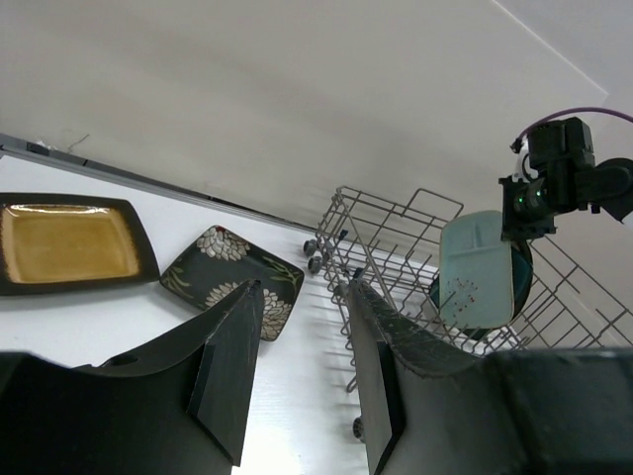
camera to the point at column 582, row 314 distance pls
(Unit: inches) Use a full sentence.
The distance from the camera to the point at column 582, row 314 comes out to 34.2 inches.
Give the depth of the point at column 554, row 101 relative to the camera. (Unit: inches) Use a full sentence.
The camera depth at the point at column 554, row 101 is 33.7 inches.
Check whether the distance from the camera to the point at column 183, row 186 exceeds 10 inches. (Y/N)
Y
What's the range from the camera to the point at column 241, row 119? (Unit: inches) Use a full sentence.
From where the picture was taken, the point at column 241, row 119 is about 28.3 inches away.
